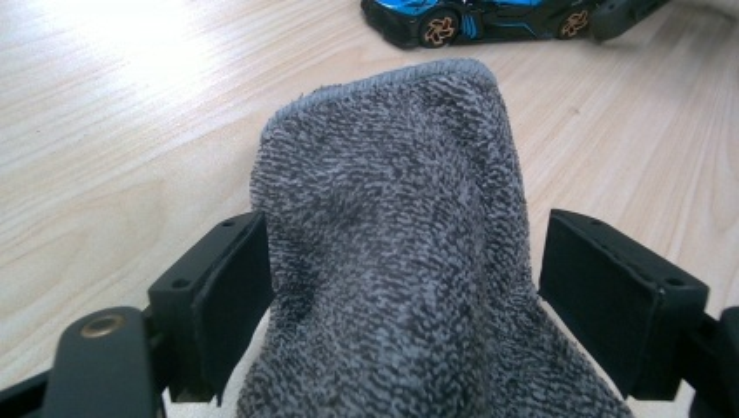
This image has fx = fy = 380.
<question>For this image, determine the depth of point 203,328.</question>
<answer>2.6 inches.</answer>
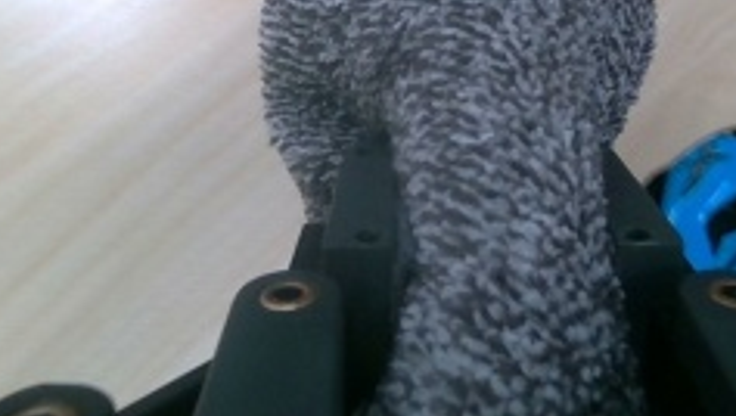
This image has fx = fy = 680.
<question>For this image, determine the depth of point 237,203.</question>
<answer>8.0 inches.</answer>
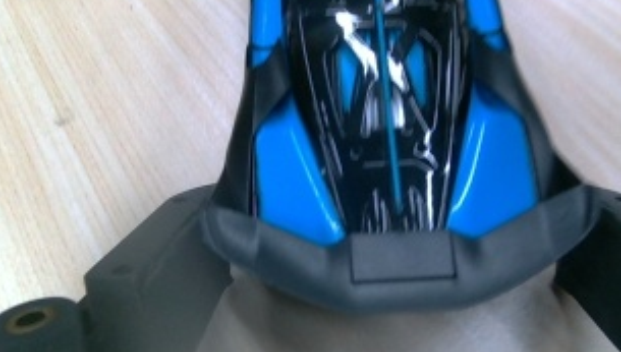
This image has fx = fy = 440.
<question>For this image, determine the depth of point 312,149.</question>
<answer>3.5 inches.</answer>
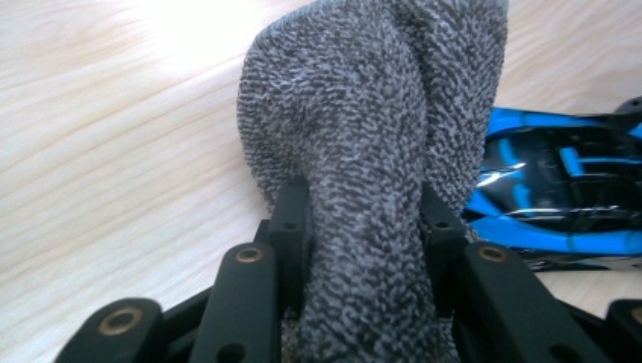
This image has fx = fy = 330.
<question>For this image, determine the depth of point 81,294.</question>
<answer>4.2 inches.</answer>
